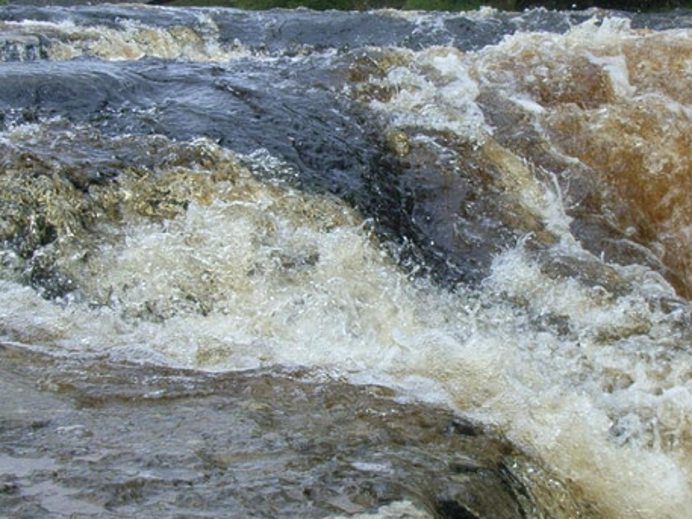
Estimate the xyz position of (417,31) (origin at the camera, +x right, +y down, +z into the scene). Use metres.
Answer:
(0.88, -2.83, 12.19)

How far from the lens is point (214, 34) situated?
12595mm

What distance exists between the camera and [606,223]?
214 inches

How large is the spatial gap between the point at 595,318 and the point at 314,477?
2.05 m

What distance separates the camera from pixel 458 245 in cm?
513

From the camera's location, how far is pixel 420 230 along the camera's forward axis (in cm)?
526

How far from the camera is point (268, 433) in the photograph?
2.96 m

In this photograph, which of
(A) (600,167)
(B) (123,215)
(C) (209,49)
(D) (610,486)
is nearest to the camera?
(D) (610,486)

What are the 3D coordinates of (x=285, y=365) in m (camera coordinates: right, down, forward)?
(-0.22, 0.39, 3.75)

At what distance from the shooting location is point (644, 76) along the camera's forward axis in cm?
647

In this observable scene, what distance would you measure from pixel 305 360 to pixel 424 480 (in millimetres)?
1207

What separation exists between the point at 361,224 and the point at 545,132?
153 cm

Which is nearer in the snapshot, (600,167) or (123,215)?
(123,215)

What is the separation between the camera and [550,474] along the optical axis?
3145mm

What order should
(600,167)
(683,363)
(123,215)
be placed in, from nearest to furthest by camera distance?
1. (683,363)
2. (123,215)
3. (600,167)

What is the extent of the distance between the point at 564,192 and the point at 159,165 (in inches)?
88.2

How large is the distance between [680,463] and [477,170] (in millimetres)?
2691

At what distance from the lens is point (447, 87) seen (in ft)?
21.9

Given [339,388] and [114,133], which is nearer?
[339,388]

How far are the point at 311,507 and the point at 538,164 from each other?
12.4ft

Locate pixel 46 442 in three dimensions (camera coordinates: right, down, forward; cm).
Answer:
(-79, 48, 269)

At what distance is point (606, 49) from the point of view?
22.7ft
